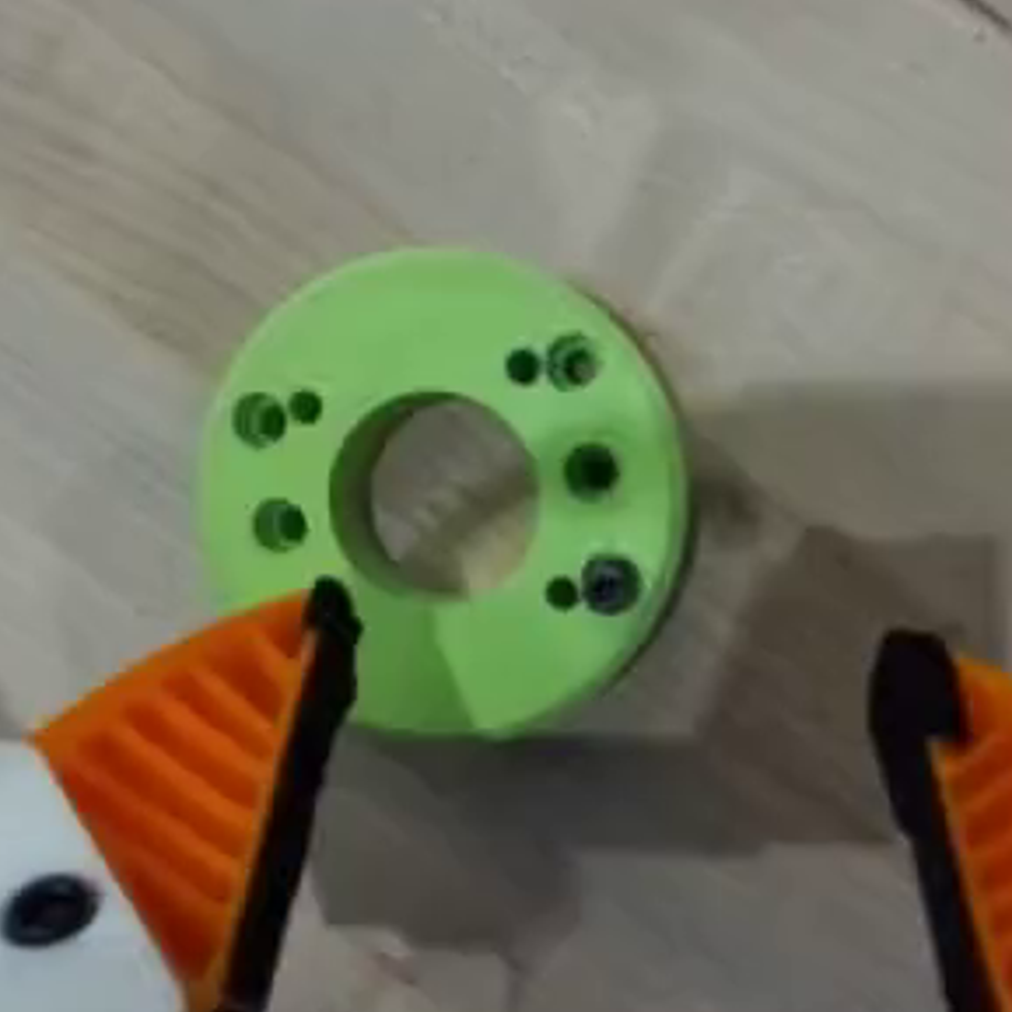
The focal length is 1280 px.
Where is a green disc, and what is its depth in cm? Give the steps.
Location: (428, 323)
Opposite edges: (263, 320), (637, 653)
Size in pixels = √((637 - 263)² + (653 - 320)²) = 501 px
True size ≈ 8.9 cm
Depth = focal length · true size / size in pixels = 1280 · 8.9 / 501 = 22.7 cm
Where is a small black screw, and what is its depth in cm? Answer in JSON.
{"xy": [607, 572], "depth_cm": 22.3}
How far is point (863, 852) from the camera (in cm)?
24.1
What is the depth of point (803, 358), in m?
0.235
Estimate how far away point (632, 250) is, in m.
0.237
